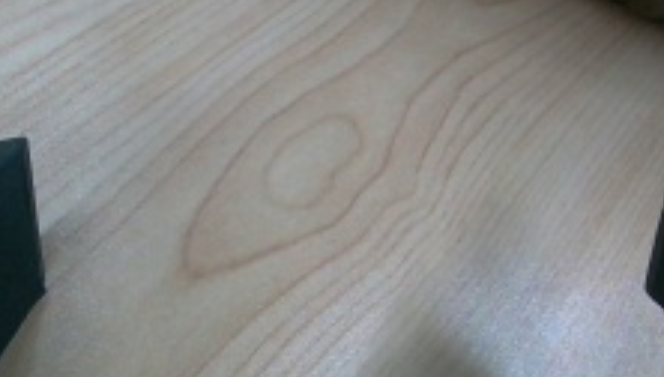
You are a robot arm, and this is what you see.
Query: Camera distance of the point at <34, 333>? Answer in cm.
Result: 9.1 cm
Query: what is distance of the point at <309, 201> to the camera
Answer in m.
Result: 0.116 m
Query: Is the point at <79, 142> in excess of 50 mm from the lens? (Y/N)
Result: Y
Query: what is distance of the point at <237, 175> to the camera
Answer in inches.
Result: 4.5 in
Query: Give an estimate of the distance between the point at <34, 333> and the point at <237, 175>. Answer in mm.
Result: 41 mm
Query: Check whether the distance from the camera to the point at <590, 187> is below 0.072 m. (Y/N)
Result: N
